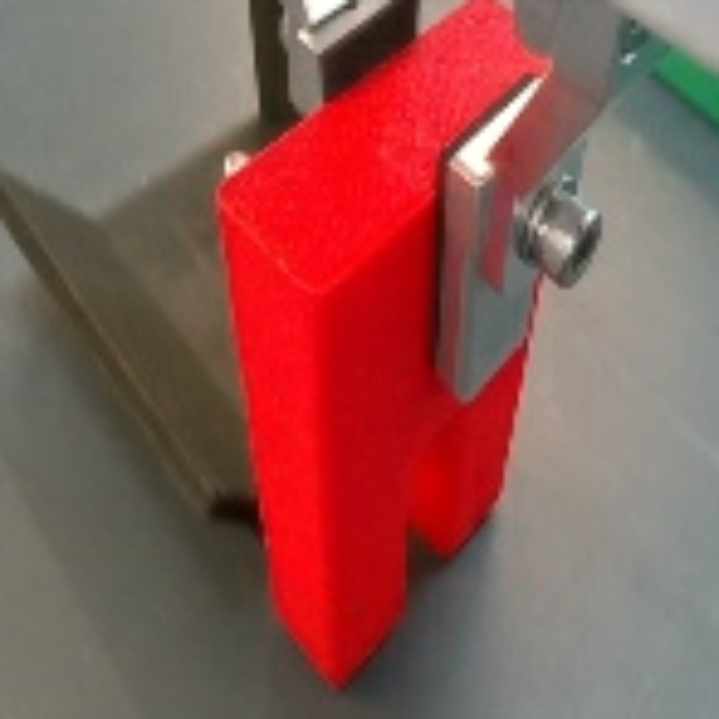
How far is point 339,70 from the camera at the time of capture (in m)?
0.139

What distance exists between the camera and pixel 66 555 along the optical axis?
20.7 centimetres

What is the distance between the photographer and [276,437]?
15.1cm

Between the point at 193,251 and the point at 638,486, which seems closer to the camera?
the point at 638,486

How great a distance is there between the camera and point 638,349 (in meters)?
0.241

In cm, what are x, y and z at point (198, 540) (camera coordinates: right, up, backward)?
(-4.4, -3.7, -20.9)

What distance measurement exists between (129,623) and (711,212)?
22.1 centimetres

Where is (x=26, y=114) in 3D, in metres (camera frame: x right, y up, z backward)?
(-0.131, 0.072, -0.309)

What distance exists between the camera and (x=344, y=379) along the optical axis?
13.5 cm

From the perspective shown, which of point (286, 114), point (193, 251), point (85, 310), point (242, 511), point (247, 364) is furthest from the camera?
point (286, 114)

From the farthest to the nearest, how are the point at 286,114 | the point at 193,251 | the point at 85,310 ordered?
the point at 286,114 > the point at 193,251 > the point at 85,310

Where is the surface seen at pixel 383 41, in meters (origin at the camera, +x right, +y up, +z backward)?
(0.005, 0.044, -0.143)

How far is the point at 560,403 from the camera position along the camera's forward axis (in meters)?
0.231

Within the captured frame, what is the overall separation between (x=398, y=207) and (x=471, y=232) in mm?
12

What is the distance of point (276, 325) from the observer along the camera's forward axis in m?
0.131

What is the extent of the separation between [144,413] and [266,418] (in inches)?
1.91

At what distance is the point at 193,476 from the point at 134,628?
1.69 inches

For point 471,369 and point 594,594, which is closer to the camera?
point 471,369

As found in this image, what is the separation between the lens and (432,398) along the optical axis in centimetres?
15.9

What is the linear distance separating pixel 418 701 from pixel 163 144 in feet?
0.627

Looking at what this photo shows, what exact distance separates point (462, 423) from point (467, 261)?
5.4 centimetres

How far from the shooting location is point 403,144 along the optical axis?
0.134 meters

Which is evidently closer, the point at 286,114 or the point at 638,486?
the point at 638,486
